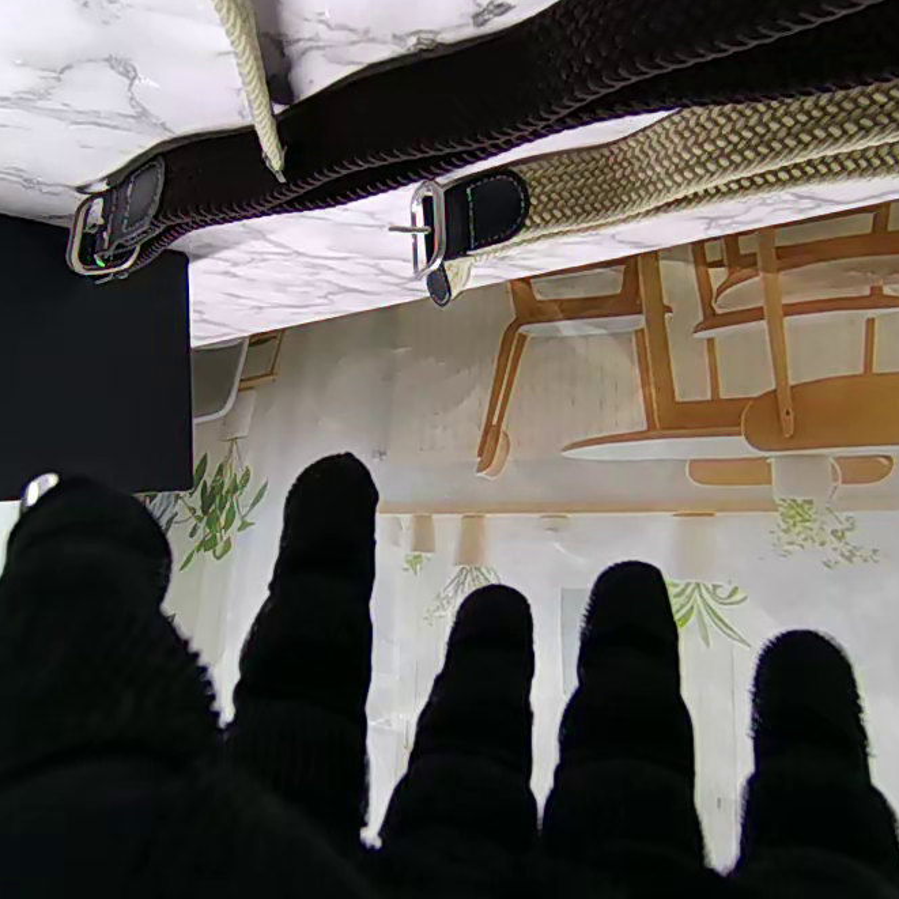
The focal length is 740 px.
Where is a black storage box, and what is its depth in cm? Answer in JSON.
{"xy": [17, 359], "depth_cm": 37.8}
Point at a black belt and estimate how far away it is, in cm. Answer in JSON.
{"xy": [760, 10], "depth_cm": 17.5}
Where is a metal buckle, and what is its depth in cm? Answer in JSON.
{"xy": [429, 227], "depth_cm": 35.7}
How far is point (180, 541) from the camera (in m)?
0.97
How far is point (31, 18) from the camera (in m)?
0.21
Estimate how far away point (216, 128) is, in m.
0.29
